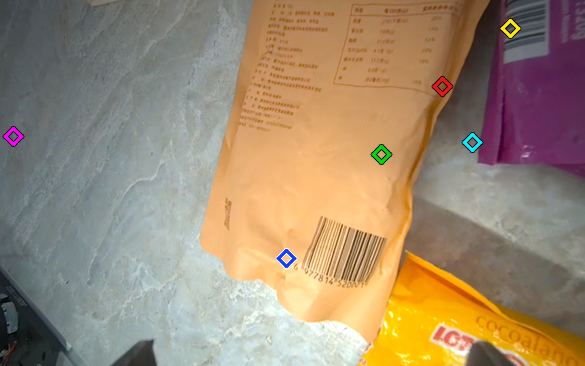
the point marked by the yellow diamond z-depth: 14cm
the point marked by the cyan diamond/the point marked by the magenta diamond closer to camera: The point marked by the cyan diamond
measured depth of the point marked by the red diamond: 18cm
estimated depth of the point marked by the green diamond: 18cm
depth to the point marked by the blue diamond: 20cm
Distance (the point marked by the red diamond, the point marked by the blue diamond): 13cm
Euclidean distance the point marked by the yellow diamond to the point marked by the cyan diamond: 7cm
